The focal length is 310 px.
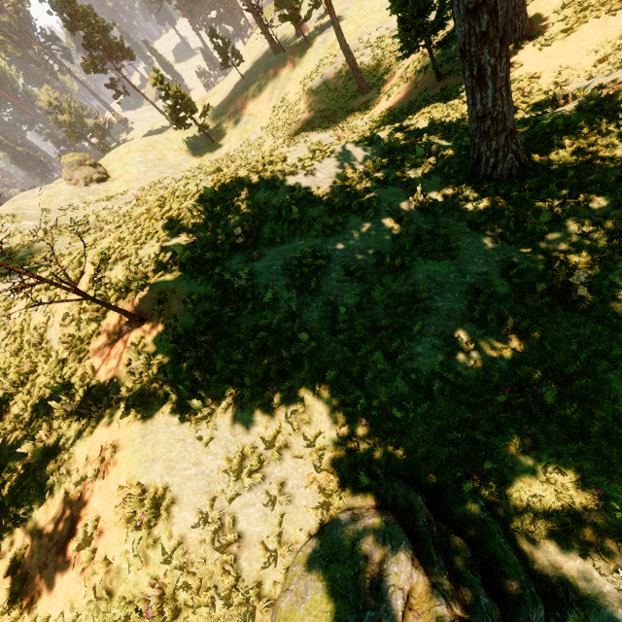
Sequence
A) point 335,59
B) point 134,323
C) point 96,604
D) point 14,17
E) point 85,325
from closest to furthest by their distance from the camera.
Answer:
1. point 96,604
2. point 134,323
3. point 85,325
4. point 335,59
5. point 14,17

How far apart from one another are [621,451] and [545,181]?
21.4 feet

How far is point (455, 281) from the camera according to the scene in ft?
22.8

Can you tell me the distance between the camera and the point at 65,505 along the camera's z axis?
6.56 meters

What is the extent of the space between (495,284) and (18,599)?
1124 centimetres

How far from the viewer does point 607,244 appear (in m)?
6.54

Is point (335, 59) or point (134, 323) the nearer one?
point (134, 323)

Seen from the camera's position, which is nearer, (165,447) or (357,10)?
(165,447)

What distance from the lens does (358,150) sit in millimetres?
11734

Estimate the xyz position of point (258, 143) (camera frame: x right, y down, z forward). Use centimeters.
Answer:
(-558, -1767, 3278)

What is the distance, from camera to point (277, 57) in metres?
36.8

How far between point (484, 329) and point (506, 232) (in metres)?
2.76

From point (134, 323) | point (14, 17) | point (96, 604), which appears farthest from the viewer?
point (14, 17)

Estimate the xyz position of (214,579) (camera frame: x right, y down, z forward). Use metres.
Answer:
(-1.51, 4.20, 4.86)

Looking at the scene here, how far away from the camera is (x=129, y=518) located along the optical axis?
548 centimetres

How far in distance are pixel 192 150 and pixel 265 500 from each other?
43.1m

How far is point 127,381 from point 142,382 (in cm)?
61

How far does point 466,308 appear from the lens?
21.9ft

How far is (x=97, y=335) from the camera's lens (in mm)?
9305

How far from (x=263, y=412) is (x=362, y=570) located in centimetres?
310

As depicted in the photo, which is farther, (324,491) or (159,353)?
(159,353)

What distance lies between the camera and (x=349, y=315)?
693 cm

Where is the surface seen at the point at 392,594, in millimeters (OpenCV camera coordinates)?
(933, 3258, 3576)
